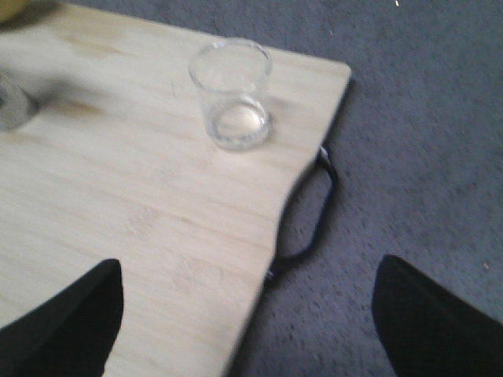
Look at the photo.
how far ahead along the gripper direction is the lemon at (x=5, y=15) around 27.4 centimeters
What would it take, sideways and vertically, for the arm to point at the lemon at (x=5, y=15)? 21.5 centimeters left, 8.7 centimeters up
